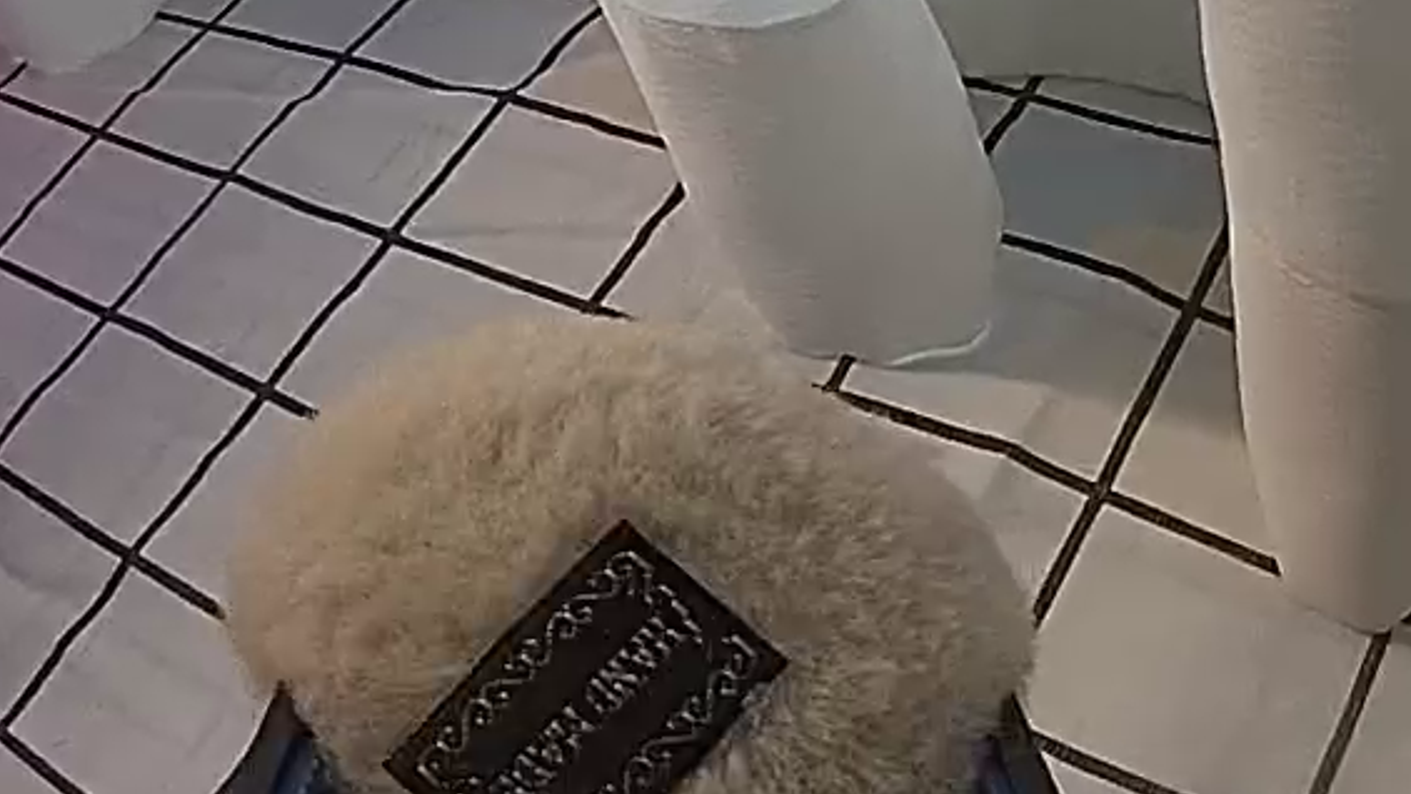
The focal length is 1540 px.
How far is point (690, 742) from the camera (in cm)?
10.1
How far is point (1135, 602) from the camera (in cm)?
20.7
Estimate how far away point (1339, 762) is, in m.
0.18
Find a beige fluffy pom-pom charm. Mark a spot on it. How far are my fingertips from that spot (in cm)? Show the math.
Where the fingertips would meet: at (648, 781), depth ≈ 12.9 cm
Beige fluffy pom-pom charm: at (633, 735), depth ≈ 10.1 cm
Forward = object depth − fingertip depth = 10.1 − 12.9 = -2.8 cm
Right of the fingertips ≈ -0.1 cm
Down from the fingertips ≈ -1.1 cm
Distance = √(forward² + right² + down²) = √((-2.8)² + (-0.1)² + (-1.1)²) = 3.0 cm
